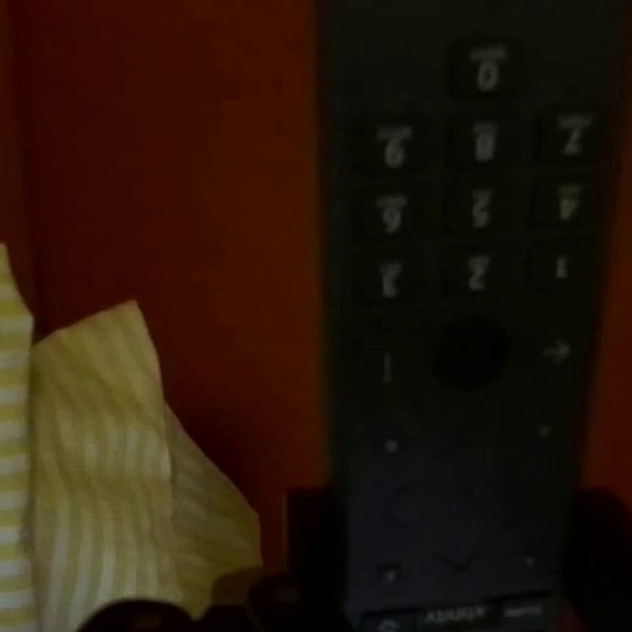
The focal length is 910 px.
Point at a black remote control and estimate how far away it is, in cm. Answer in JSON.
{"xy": [474, 64], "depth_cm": 12.1}
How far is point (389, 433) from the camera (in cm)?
14.3
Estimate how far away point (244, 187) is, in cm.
37.8
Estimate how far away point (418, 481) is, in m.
0.147
